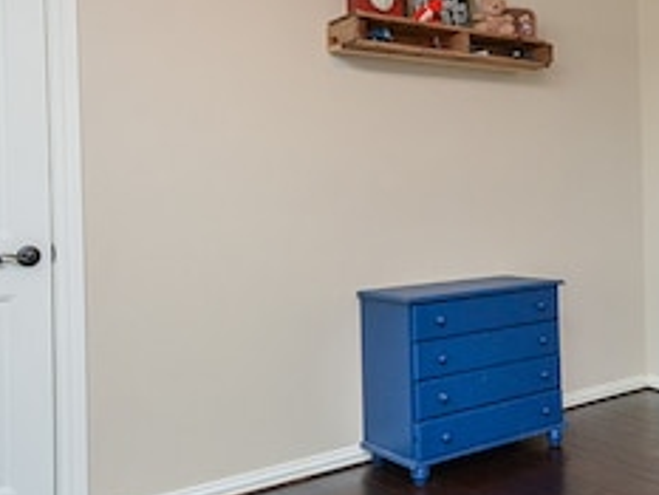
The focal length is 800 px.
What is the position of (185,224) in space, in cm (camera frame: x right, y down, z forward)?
(-49, -9, 319)

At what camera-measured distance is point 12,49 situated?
9.64 ft

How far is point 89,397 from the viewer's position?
3067mm

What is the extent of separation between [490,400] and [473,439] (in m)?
0.17

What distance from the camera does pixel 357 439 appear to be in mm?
3547

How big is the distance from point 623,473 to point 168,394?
176 centimetres

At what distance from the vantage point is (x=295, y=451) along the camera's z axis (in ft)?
11.2

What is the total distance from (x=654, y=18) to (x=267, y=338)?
271 cm

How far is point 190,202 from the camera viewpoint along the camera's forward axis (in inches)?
126

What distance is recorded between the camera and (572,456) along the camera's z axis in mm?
3350

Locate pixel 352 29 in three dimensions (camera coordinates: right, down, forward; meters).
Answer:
(0.11, -0.87, 3.26)

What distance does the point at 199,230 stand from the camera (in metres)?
3.21

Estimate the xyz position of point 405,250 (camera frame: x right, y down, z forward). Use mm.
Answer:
(361, 11, 3628)

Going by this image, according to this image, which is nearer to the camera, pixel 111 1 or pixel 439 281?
pixel 111 1

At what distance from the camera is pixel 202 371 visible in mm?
3236

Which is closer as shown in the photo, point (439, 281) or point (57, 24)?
point (57, 24)

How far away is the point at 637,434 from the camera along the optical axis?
3.54m

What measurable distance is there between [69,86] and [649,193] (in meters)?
2.93

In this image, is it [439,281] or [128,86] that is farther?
[439,281]

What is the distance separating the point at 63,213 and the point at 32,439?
749 mm

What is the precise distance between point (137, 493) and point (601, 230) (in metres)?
2.51
